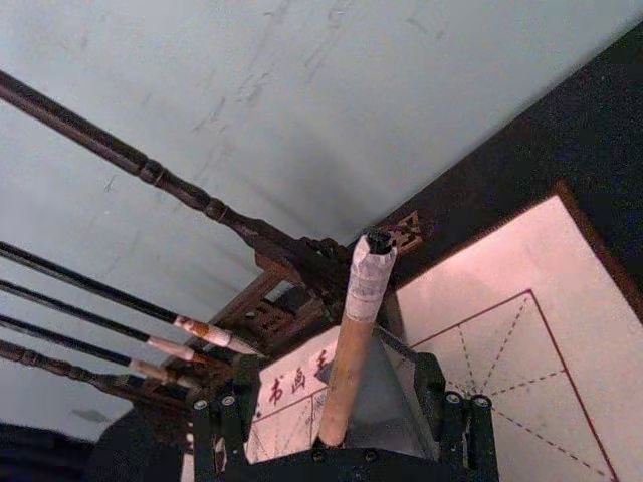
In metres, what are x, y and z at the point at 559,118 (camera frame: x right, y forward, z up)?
(0.167, 0.273, 0.085)

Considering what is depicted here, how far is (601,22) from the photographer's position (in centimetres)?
26.3

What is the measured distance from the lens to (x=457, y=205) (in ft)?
1.027

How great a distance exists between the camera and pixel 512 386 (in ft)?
0.696

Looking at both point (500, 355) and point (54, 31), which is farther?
point (54, 31)

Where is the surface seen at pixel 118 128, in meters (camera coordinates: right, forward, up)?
(-0.164, 0.320, 0.092)

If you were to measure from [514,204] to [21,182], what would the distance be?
1.372ft

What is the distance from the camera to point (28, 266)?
244mm

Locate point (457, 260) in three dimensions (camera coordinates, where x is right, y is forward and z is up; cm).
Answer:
(9.9, 28.2, -1.4)

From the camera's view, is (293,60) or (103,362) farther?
(103,362)

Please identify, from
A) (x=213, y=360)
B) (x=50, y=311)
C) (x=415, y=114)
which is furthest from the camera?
(x=50, y=311)

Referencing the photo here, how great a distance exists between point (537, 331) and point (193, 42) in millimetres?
285

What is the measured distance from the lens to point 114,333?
0.554 m

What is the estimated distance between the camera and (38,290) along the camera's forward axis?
1.586 ft

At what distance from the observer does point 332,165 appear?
348 millimetres

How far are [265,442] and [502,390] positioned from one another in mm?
237

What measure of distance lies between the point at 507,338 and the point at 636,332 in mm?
61

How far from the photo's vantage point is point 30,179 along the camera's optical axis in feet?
1.174

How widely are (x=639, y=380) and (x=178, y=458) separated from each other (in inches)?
20.12

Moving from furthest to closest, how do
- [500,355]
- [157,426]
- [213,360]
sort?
[157,426] → [213,360] → [500,355]

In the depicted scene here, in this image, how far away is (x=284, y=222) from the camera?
1.306ft

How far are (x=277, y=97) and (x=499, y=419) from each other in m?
0.259

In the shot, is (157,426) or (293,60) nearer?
(293,60)
